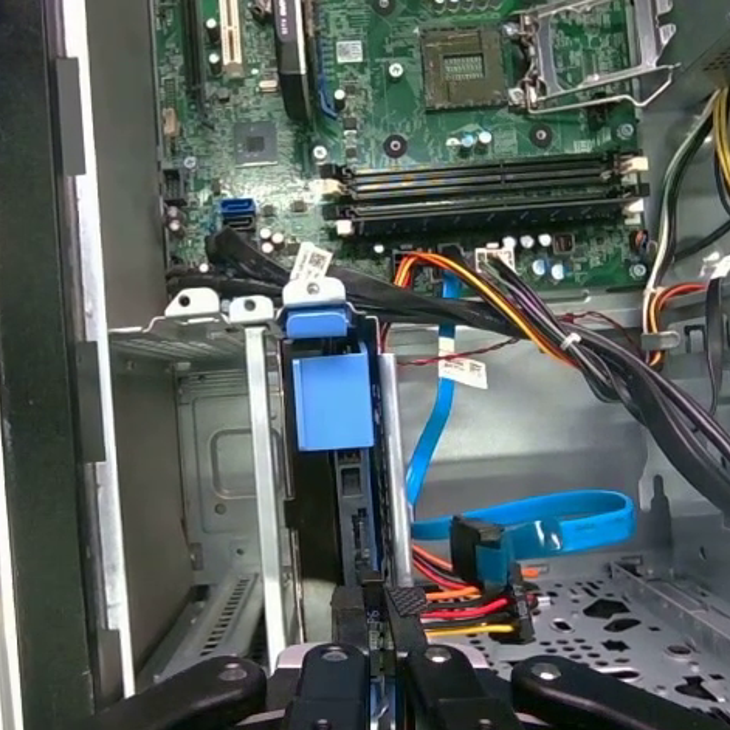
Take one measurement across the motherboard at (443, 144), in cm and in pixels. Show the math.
Physical span ≈ 24.5 cm
Opposite edges: (161, 144), (637, 144)
Span in pixels = 637 − 161 = 476 px
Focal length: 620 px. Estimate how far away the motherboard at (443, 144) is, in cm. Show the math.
Distance from the camera = focal length × physical span ÷ span in pixels = 620 × 24.5 ÷ 476 = 31.9 cm
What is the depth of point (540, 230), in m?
0.310
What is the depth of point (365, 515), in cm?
17.8
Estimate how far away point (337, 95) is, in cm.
30.5
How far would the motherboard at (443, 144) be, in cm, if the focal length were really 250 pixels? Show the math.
Distance from the camera = focal length × physical span ÷ span in pixels = 250 × 24.5 ÷ 476 = 12.9 cm
